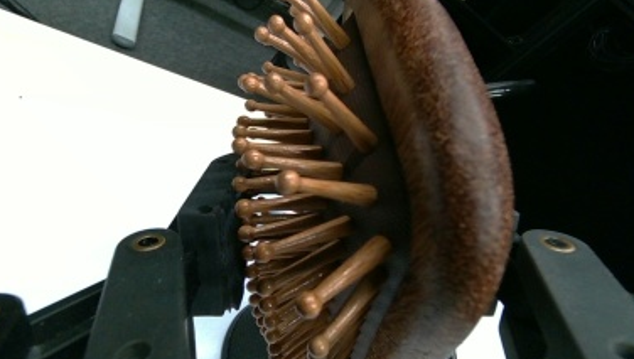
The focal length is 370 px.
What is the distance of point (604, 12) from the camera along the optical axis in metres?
1.119

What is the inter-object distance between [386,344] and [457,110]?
0.146ft

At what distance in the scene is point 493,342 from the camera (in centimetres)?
38.8

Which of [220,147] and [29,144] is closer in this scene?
[29,144]

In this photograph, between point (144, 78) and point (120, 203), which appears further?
point (144, 78)

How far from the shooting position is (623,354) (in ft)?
0.176

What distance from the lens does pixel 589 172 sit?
114.6 cm

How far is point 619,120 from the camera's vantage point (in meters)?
1.100

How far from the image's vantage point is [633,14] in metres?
1.070

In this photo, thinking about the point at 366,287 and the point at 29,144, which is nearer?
the point at 366,287

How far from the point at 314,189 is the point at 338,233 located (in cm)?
1.3

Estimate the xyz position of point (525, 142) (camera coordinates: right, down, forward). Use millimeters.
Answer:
(717, -128, 1272)

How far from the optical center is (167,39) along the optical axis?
1325 mm

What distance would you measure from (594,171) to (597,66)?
319 millimetres

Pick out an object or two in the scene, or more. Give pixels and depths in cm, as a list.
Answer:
- matt brown wooden hairbrush [422, 189]: 5.9 cm

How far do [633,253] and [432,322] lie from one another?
133.7 centimetres

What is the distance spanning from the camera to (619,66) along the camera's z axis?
109.5cm

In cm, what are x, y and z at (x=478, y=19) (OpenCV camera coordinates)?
(49.7, -49.5, 114.0)
